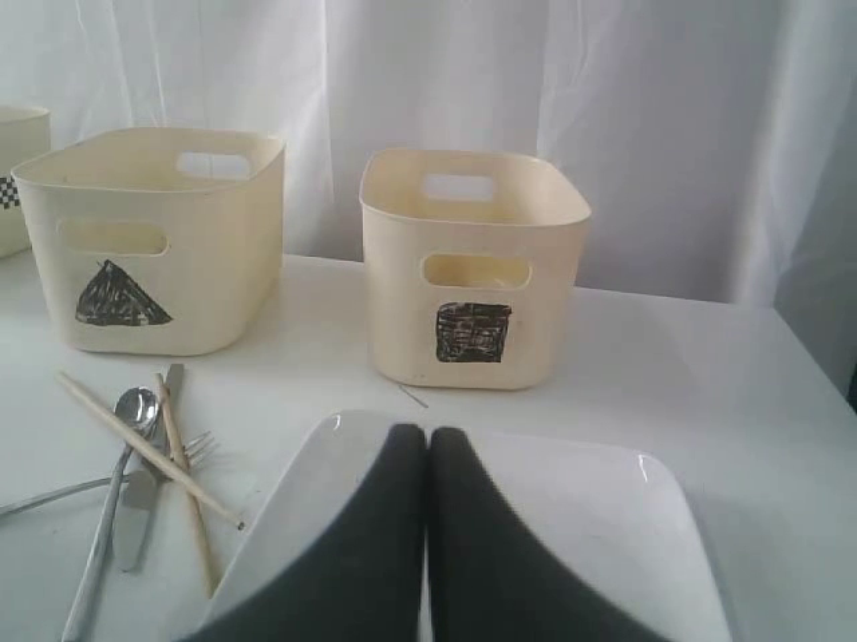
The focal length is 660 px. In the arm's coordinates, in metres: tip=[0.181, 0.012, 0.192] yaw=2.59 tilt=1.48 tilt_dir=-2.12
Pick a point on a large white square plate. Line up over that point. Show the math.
Large white square plate: at (588, 535)
Where the gripper would land: below the image
Gap right in the image ≈ 0.103 m
Gap up in the image ≈ 0.201 m
Image right, in the arm's axes = (cos(yaw), sin(yaw)) = (cos(2.59), sin(2.59)) = (-0.852, 0.524)
Image up, in the arm's axes = (-sin(yaw), cos(yaw)) = (-0.524, -0.852)
Move = gap right × image right + gap up × image up = 0.103 × (-0.852, 0.524) + 0.201 × (-0.524, -0.852) = (-0.193, -0.117) m
New position = tip + move = (0.181, 0.012) + (-0.193, -0.117) = (-0.012, -0.105) m
Length of the move = √((-0.193)² + (-0.117)²) = 0.226 m
Already lined up (within 0.02 m)? 0.226 ≥ 0.02, so no
